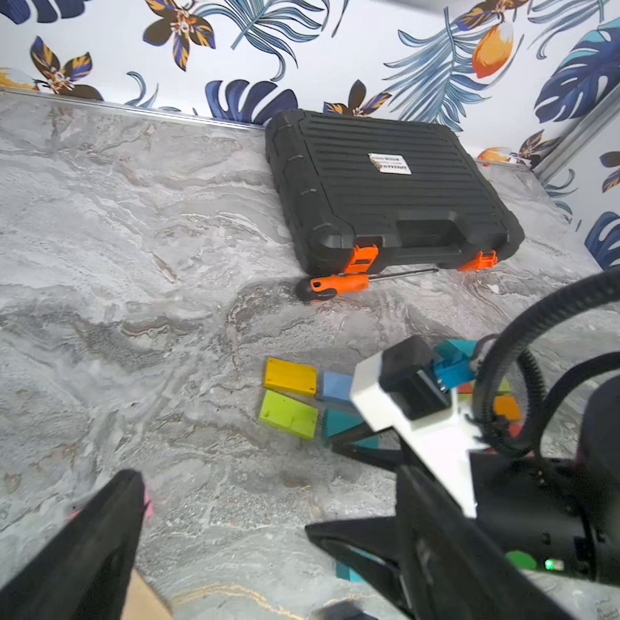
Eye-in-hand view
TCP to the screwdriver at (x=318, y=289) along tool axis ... 34 centimeters
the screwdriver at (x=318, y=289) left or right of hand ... right
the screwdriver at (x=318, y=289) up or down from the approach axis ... down
